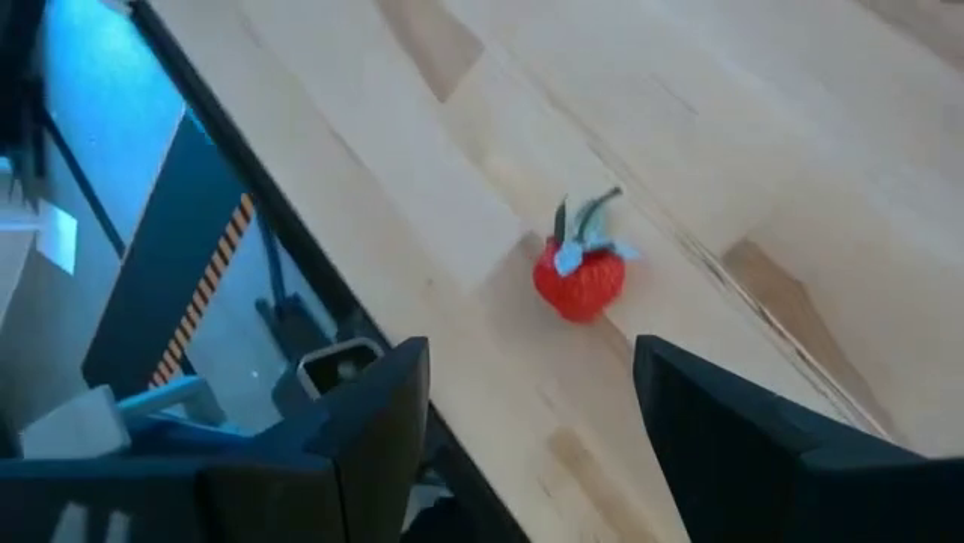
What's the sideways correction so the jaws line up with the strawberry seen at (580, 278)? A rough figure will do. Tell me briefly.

2 centimeters right, roughly.

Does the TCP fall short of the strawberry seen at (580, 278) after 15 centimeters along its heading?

No.

